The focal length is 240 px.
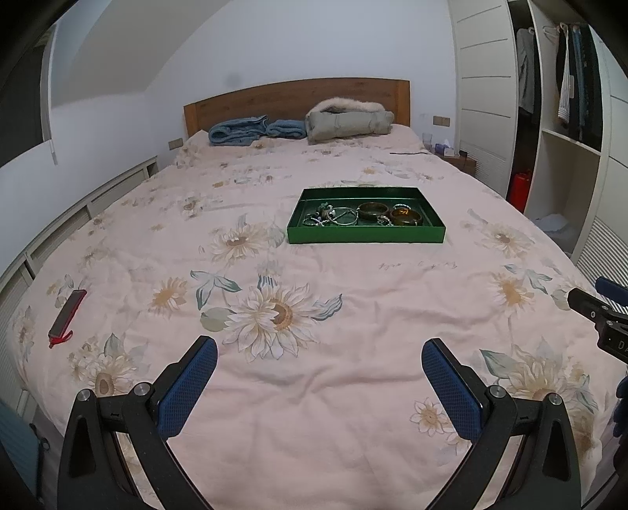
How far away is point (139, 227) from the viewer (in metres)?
0.60

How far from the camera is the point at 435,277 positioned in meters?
0.34

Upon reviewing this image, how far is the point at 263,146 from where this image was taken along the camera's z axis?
1.37 metres

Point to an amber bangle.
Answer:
(406, 217)

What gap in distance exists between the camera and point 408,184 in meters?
0.69

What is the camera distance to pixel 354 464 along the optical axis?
0.16 metres

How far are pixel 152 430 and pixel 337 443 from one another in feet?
0.62

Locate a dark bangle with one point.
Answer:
(373, 210)

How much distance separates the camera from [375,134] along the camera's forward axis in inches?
50.99

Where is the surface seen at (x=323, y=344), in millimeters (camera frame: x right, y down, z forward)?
(4, 88, 267)

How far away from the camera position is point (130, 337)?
0.27m

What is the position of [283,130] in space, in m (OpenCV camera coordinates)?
(-0.233, -0.893, 1.387)

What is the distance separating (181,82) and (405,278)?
2.30 meters

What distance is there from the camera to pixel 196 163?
50.97 inches

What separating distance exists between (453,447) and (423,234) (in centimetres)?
35.0

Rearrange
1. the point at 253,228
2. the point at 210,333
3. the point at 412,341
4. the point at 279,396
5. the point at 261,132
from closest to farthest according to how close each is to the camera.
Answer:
the point at 279,396
the point at 412,341
the point at 210,333
the point at 253,228
the point at 261,132

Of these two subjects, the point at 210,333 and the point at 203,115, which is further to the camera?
the point at 203,115

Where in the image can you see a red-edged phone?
(68, 312)

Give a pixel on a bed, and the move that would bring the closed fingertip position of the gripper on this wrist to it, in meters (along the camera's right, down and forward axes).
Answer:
(353, 314), offset (0.043, 0.025, 0.170)

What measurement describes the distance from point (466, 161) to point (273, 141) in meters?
1.39

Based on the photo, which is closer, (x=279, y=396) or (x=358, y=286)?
(x=279, y=396)

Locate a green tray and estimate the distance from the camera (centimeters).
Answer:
(365, 235), 42.5 centimeters
